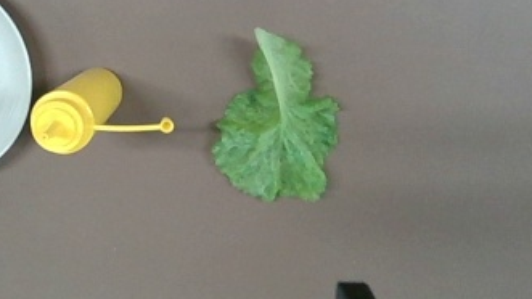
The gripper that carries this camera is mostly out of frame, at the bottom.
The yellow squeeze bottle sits 30 cm from the gripper's fingertips.
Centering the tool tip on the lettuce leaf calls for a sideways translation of 9 cm to the right.
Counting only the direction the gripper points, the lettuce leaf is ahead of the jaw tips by 41 cm.
